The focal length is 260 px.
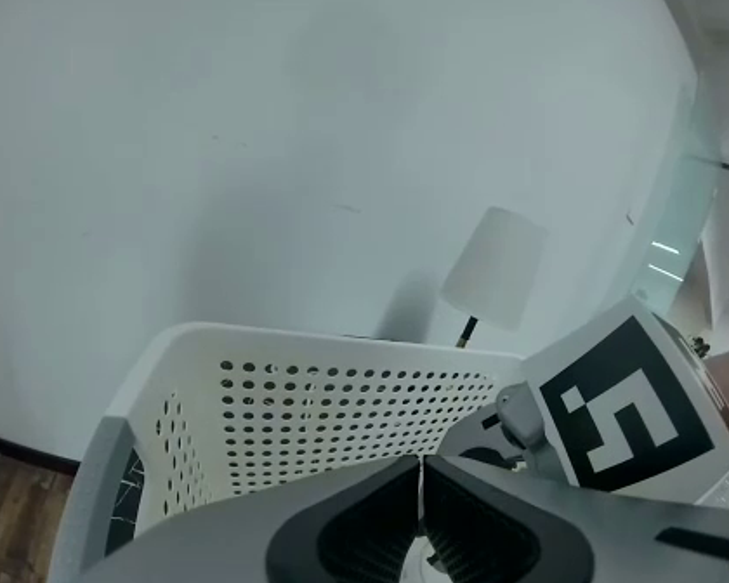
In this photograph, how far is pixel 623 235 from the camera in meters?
0.744

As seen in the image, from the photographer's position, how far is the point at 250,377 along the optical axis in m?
0.191

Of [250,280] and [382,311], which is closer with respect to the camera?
[250,280]

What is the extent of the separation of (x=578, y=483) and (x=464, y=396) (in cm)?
21.0

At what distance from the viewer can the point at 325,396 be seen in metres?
0.214

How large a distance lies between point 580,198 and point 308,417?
94.2cm

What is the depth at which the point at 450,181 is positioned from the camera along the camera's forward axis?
563 millimetres

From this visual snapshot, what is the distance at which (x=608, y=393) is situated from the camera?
6.2cm

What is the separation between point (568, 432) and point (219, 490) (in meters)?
0.293

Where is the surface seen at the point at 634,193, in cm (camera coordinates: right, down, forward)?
(103.0, -44.1, 68.5)

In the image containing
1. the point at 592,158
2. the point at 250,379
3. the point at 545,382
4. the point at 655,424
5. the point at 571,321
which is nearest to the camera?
the point at 655,424

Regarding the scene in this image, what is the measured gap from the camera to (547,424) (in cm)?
8.1

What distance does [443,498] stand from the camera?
0.248 feet

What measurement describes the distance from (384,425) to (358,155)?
490 millimetres

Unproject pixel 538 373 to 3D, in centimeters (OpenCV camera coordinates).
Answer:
(7.4, 3.5, 9.2)

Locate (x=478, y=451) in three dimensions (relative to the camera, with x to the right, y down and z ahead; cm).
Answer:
(6.8, 10.0, 13.3)

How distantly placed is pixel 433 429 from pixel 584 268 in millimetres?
897

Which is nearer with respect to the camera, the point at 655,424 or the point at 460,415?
the point at 655,424

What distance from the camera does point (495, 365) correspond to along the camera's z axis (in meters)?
0.259

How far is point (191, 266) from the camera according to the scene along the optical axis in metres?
0.511

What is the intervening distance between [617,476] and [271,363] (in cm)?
20.9

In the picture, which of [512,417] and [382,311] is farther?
[382,311]

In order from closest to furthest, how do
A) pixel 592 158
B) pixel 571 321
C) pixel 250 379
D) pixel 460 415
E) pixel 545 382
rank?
1. pixel 545 382
2. pixel 250 379
3. pixel 460 415
4. pixel 592 158
5. pixel 571 321
